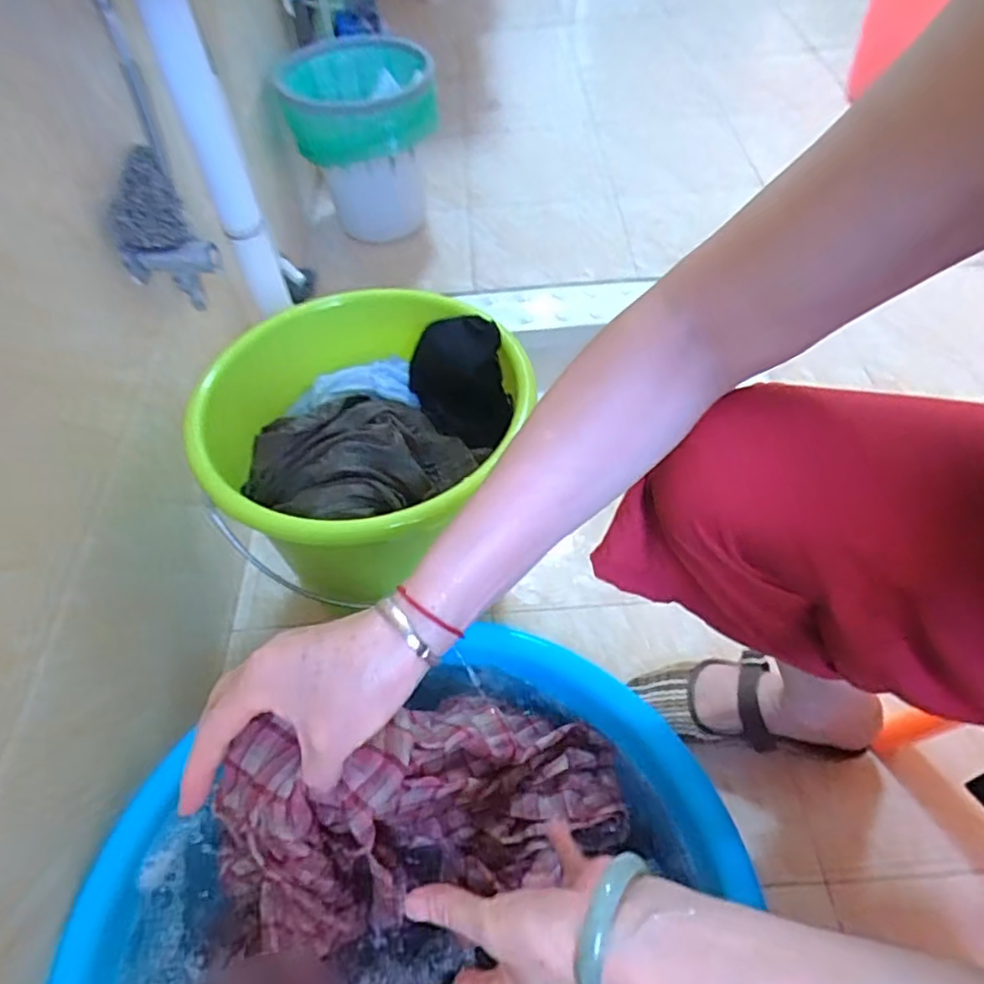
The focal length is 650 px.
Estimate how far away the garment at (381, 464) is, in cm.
56.8
